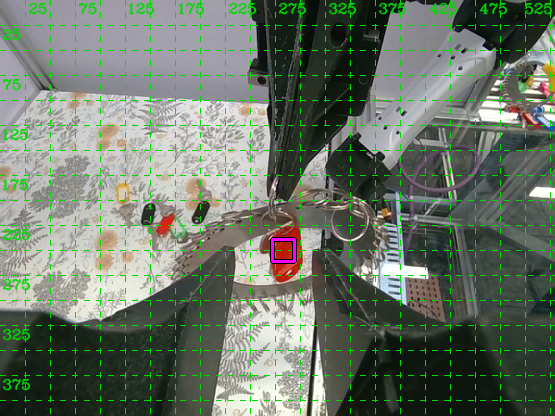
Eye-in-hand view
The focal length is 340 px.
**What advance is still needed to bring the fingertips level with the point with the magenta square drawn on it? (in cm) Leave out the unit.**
2.4

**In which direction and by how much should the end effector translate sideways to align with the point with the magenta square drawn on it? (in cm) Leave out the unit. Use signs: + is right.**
+0.6

